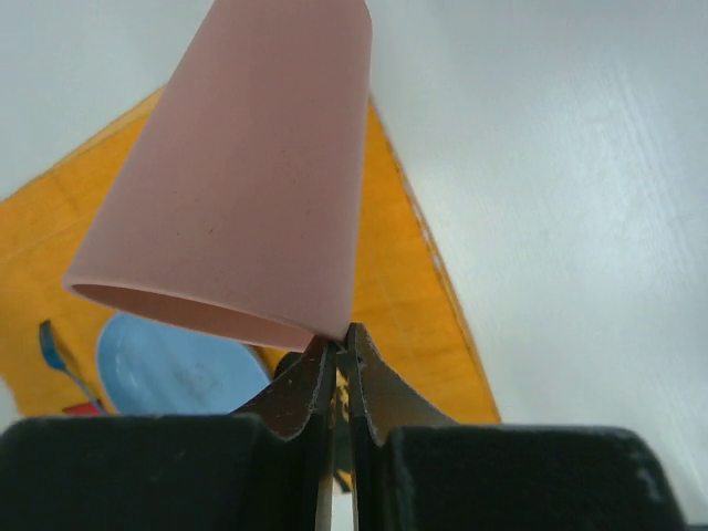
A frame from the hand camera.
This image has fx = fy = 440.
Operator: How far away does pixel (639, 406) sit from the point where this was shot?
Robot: 13.2 inches
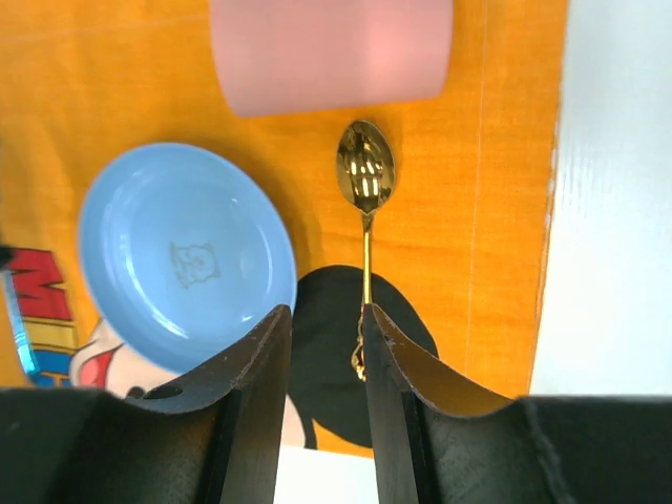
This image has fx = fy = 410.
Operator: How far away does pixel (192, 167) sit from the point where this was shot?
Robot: 12.7 inches
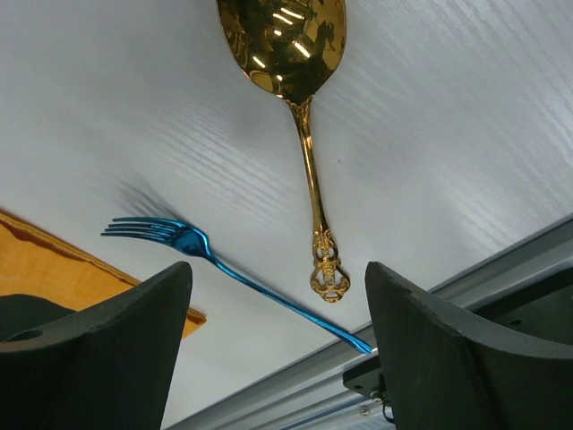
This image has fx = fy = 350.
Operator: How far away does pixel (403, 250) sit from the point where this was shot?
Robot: 8.0 inches
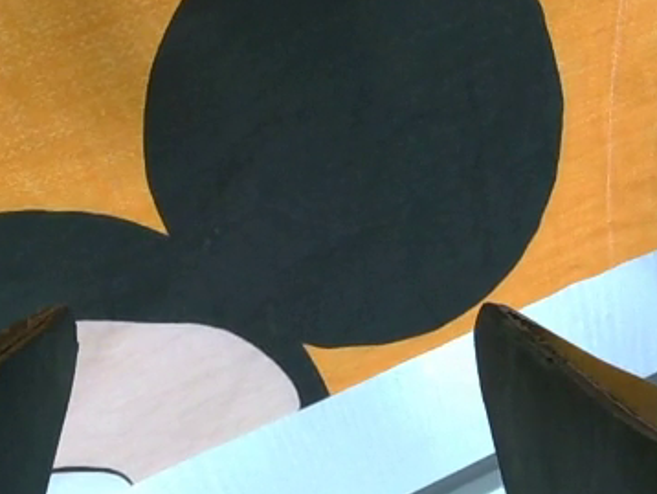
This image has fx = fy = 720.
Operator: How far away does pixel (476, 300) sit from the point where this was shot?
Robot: 11.1 inches
